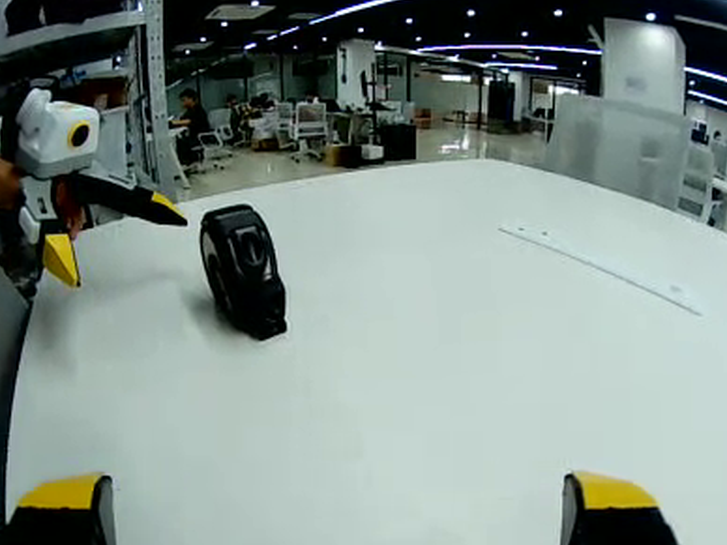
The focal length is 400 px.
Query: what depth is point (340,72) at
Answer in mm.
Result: It's roughly 5664 millimetres from the lens.
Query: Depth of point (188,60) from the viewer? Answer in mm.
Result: Somewhere near 5279 millimetres.
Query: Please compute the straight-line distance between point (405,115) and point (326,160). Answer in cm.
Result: Close to 149.8 centimetres.
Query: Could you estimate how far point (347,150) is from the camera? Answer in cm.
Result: I'd say 475.4 centimetres.
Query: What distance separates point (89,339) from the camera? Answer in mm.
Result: 276 millimetres.
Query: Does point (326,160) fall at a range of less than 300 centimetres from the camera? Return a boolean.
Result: false
